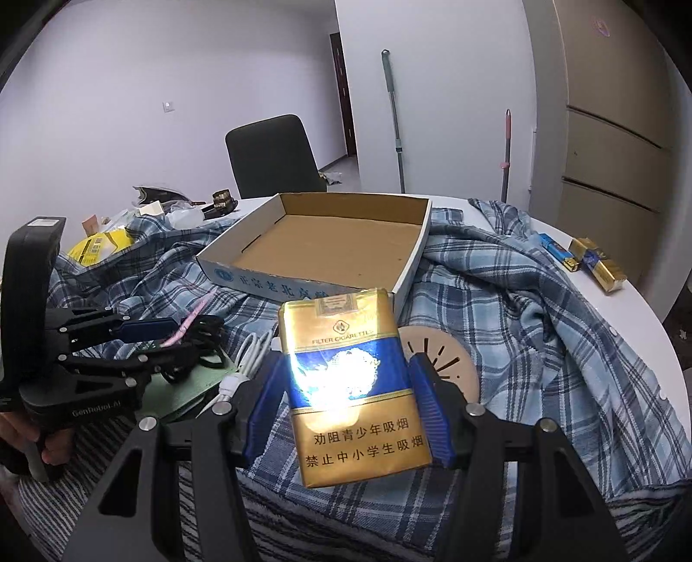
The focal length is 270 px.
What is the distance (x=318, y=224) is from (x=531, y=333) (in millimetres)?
306

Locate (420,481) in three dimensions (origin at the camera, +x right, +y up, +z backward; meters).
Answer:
(0.044, -0.113, -0.121)

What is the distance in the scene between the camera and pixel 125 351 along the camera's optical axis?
0.692ft

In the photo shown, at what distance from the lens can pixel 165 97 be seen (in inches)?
46.73

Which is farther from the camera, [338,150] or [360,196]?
[338,150]

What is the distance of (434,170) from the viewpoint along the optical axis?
4.018ft

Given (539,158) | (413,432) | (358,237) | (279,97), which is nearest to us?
(413,432)

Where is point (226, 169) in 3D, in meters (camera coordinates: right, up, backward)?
(-1.013, 1.026, -1.954)

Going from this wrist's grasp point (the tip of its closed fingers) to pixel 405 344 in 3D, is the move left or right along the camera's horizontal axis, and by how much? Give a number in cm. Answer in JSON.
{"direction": "right", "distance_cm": 3.9}

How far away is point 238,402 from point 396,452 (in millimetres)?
62

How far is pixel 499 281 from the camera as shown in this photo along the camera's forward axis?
20.7 centimetres

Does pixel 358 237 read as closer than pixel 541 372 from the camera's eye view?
No

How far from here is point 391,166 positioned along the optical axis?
1.31 meters

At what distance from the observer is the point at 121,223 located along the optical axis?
46.3cm

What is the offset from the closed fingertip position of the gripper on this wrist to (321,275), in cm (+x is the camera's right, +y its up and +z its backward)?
(-2.6, 5.1, -15.6)

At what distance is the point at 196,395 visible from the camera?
0.16m

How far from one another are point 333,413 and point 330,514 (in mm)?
80

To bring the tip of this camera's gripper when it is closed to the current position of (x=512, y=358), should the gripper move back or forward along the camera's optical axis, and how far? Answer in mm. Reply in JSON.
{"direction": "forward", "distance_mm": 37}

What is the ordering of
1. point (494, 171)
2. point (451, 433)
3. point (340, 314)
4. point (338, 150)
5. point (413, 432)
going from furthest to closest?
point (338, 150) > point (494, 171) > point (340, 314) > point (413, 432) > point (451, 433)

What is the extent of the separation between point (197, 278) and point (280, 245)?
12.4 cm

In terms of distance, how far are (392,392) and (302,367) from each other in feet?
0.13

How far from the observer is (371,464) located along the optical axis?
86 millimetres

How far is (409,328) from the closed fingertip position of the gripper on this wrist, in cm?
6.7

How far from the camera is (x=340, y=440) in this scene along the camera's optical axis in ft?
0.30

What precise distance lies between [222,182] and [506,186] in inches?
81.12

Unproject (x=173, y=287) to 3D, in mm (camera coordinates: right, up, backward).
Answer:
(-224, 2, -297)

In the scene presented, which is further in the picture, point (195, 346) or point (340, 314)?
point (195, 346)
